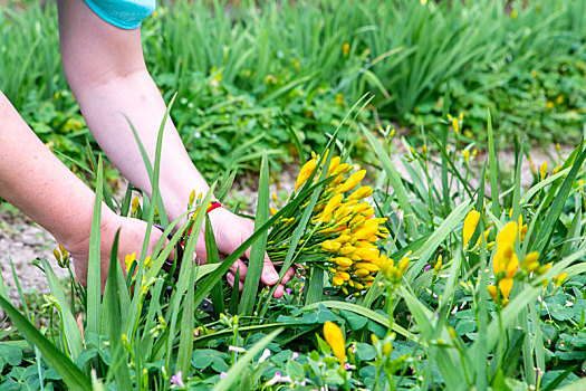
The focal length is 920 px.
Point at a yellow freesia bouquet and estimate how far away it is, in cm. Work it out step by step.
Location: (334, 227)
Edge pixels: (308, 161), (358, 293)
Apparent span = sqrt((358 - 308)**2 + (293 - 161)**2) = 141 px
True span ~ 17.9 cm
Depth = focal length * true span / apparent span = 920 * 17.9 / 141 = 116.8 cm
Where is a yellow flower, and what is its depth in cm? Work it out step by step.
Location: (335, 341)
Edge pixels: (327, 321), (343, 364)
Apparent span = sqrt((343 - 327)**2 + (364 - 321)**2) = 46 px
True span ~ 4.9 cm
Depth = focal length * true span / apparent span = 920 * 4.9 / 46 = 98.0 cm
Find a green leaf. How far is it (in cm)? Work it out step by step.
Location: (95, 258)
Edge pixels: (90, 332), (99, 155)
Apparent span = sqrt((99 - 90)**2 + (332 - 155)**2) = 177 px
True span ~ 21.1 cm
Depth = focal length * true span / apparent span = 920 * 21.1 / 177 = 109.7 cm
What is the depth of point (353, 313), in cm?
113.4
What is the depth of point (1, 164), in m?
1.071
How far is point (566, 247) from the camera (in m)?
1.350
